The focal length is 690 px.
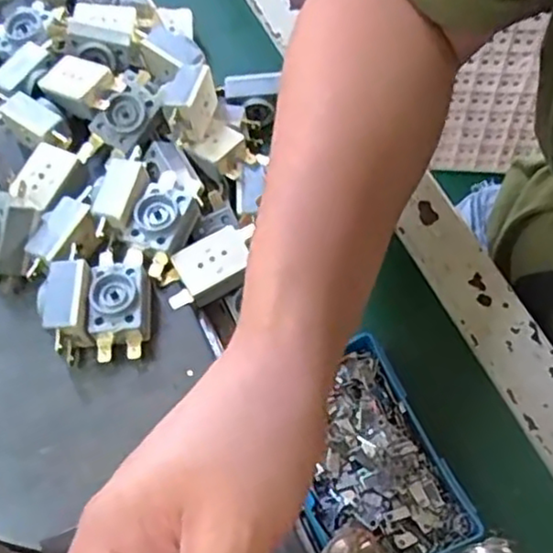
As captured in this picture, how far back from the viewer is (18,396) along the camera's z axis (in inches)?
13.59

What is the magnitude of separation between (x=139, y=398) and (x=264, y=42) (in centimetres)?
29.0

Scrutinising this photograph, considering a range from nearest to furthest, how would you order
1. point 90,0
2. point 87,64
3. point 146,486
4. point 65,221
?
point 146,486 < point 65,221 < point 87,64 < point 90,0

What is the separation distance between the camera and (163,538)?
20.3 cm

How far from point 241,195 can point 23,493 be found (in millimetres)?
194

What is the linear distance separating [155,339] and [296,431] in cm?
15.4

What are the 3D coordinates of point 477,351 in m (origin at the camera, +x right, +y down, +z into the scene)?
(0.110, 0.041, 0.370)

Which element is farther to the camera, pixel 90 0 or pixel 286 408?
pixel 90 0

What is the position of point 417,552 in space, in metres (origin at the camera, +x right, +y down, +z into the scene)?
(0.066, 0.129, 0.313)

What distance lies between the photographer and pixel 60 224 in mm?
362

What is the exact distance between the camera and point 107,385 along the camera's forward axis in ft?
1.12

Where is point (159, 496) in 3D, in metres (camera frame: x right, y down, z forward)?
(-0.035, 0.066, 0.203)

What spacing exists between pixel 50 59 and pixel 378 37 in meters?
0.21

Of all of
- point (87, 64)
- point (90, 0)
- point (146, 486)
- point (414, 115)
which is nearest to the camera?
point (146, 486)

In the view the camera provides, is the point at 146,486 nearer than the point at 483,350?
Yes

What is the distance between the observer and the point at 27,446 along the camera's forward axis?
1.095 feet

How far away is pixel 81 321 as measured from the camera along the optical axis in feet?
1.10

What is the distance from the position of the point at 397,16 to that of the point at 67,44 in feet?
0.69

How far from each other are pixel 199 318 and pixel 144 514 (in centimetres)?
16.7

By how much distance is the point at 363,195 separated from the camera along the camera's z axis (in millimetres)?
282

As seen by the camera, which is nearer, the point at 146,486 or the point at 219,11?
the point at 146,486

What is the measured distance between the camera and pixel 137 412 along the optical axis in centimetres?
33.5

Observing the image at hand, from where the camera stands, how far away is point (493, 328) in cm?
37.5
